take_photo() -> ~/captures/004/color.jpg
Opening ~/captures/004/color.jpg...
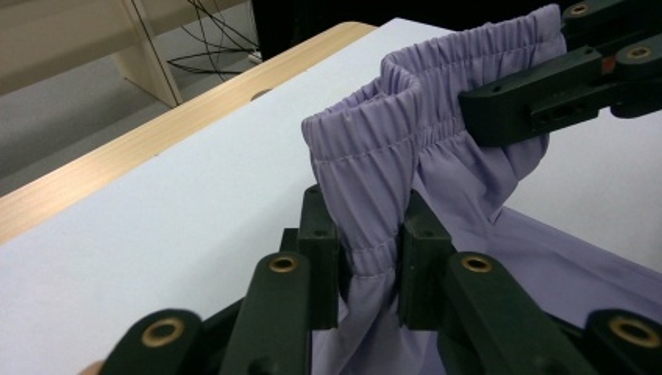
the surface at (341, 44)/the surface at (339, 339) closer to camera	surface at (339, 339)
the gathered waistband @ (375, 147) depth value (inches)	3
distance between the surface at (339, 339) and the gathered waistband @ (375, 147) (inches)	2
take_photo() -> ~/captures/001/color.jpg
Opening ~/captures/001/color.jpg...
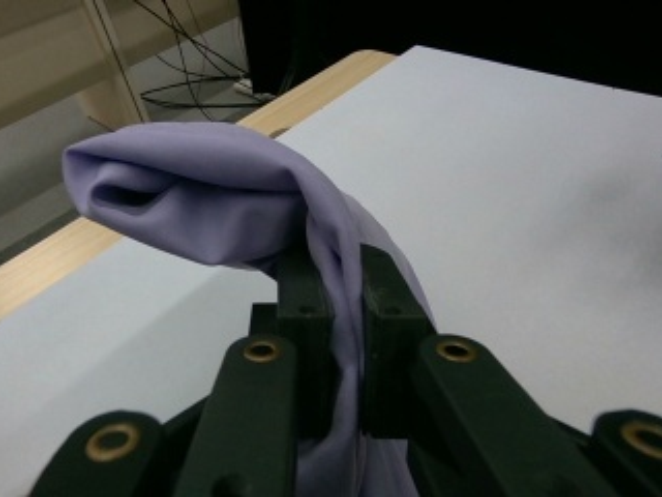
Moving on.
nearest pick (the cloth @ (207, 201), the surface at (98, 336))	cloth @ (207, 201)
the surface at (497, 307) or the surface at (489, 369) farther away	surface at (497, 307)
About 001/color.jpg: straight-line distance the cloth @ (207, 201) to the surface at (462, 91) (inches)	20
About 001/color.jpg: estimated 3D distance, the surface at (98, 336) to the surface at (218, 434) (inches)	13
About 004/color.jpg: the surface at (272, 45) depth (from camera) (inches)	57
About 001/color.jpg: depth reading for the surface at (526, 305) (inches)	13
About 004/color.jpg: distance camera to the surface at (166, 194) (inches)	11
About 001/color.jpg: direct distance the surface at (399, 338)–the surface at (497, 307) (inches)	11
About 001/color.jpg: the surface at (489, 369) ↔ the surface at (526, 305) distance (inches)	11
